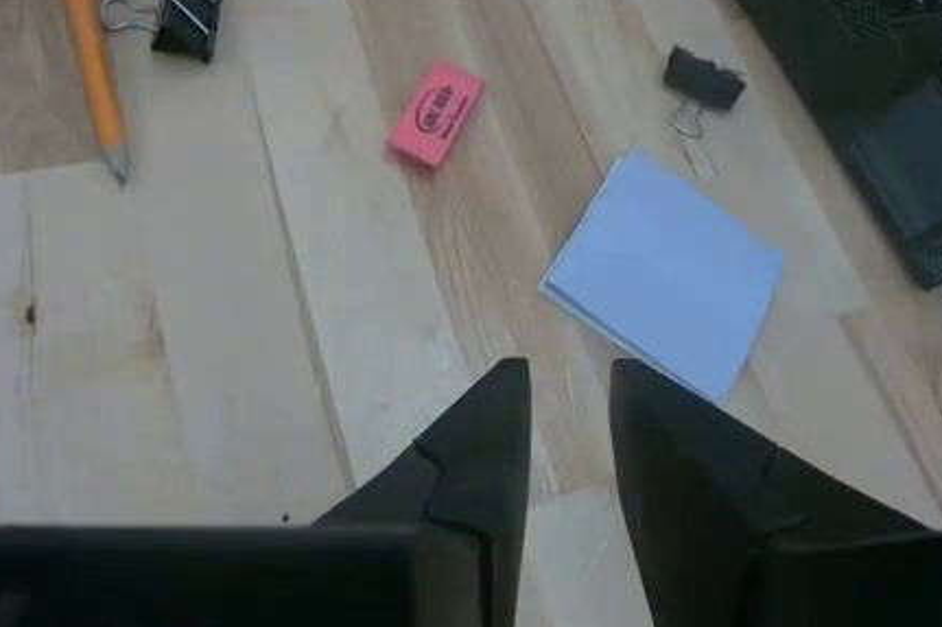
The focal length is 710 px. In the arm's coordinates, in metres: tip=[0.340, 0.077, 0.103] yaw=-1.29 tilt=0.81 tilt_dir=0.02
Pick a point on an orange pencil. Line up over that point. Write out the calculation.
Orange pencil: at (101, 92)
Going straight down, the gripper lands at: (431, 476)
Offset right in the picture: about -0.118 m
Offset up in the picture: about 0.118 m
Picture right, in the arm's axes = (cos(yaw), sin(yaw)) = (cos(-1.29), sin(-1.29)) = (0.277, -0.961)
Picture up, in the arm's axes = (-sin(yaw), cos(yaw)) = (0.961, 0.277)
Move = offset right * picture right + offset up * picture up = -0.118 * (0.277, -0.961) + 0.118 * (0.961, 0.277) = (0.081, 0.146) m
Target = tip + move = (0.340, 0.077) + (0.081, 0.146) = (0.421, 0.223) m
Distance to move = sqrt(0.081^2 + 0.146^2) = 0.167 m
Already lined up (within 0.02 m)? 0.167 >= 0.02, so no
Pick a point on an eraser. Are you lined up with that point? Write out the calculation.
Eraser: at (427, 129)
Going straight down, the gripper lands at: (431, 476)
Offset right in the picture: about -0.008 m
Offset up in the picture: about 0.122 m
Picture right, in the arm's axes = (cos(yaw), sin(yaw)) = (cos(-1.29), sin(-1.29)) = (0.277, -0.961)
Picture up, in the arm's axes = (-sin(yaw), cos(yaw)) = (0.961, 0.277)
Move = offset right * picture right + offset up * picture up = -0.008 * (0.277, -0.961) + 0.122 * (0.961, 0.277) = (0.115, 0.041) m
Target = tip + move = (0.340, 0.077) + (0.115, 0.041) = (0.455, 0.118) m
Distance to move = sqrt(0.115^2 + 0.041^2) = 0.122 m
Lined up (within 0.02 m)? 0.122 >= 0.02, so no
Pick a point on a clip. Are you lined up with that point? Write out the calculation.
Clip: at (189, 7)
Going straight down, the gripper lands at: (431, 476)
Offset right in the picture: about -0.096 m
Offset up in the picture: about 0.155 m
Picture right, in the arm's axes = (cos(yaw), sin(yaw)) = (cos(-1.29), sin(-1.29)) = (0.277, -0.961)
Picture up, in the arm's axes = (-sin(yaw), cos(yaw)) = (0.961, 0.277)
Move = offset right * picture right + offset up * picture up = -0.096 * (0.277, -0.961) + 0.155 * (0.961, 0.277) = (0.122, 0.135) m
Target = tip + move = (0.340, 0.077) + (0.122, 0.135) = (0.462, 0.212) m
Distance to move = sqrt(0.122^2 + 0.135^2) = 0.182 m
Lined up (within 0.02 m)? 0.182 >= 0.02, so no
